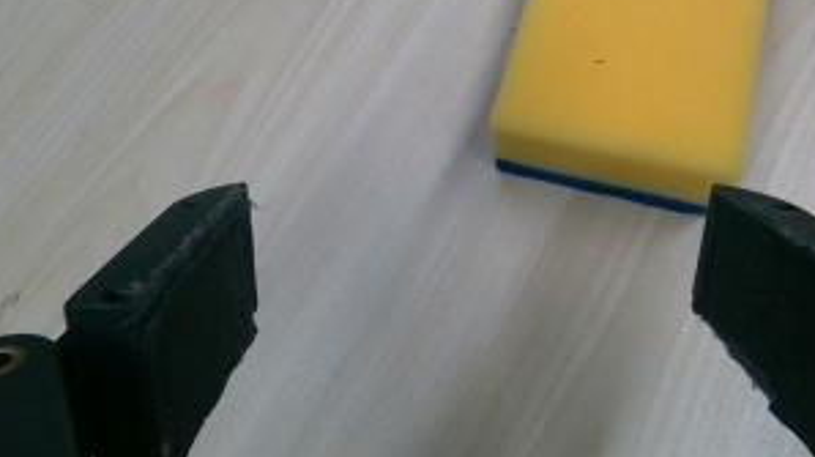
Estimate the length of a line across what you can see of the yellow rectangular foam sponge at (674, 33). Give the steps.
True size ≈ 6.8 cm
Edge pixels: (524, 12), (759, 46)
Size in the image = √((759 − 524)² + (46 − 12)²) = 237 px
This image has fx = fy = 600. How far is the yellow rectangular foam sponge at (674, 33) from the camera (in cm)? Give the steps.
Distance = focal length × true size ÷ size in the image = 600 × 6.8 ÷ 237 = 17.2 cm
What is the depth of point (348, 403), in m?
0.18
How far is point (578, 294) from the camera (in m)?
0.18
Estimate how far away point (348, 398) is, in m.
0.18
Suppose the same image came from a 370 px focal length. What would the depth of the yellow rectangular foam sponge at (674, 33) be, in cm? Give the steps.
Distance = focal length × true size ÷ size in the image = 370 × 6.8 ÷ 237 = 10.6 cm
